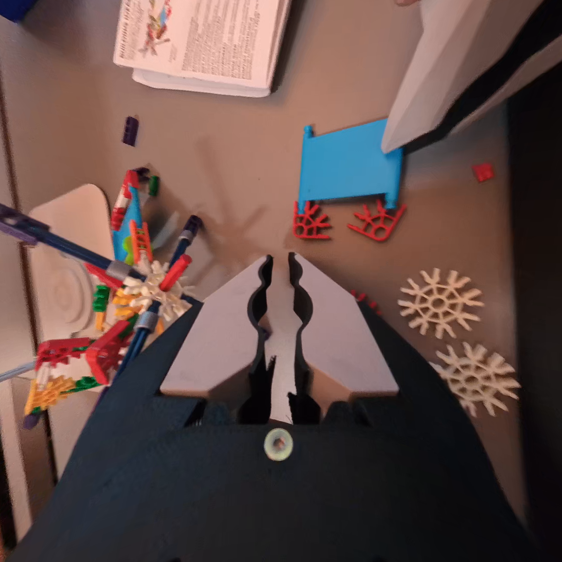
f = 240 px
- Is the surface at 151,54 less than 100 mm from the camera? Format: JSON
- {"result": false}
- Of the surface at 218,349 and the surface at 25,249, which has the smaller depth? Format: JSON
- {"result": "surface at 218,349"}
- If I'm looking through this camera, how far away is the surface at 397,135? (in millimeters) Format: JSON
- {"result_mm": 108}
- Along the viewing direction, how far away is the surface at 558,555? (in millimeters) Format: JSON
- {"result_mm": 109}
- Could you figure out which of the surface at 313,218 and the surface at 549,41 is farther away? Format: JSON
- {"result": "surface at 313,218"}
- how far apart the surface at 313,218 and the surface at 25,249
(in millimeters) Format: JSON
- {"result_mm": 406}
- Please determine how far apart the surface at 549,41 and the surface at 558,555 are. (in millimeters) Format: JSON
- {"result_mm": 211}
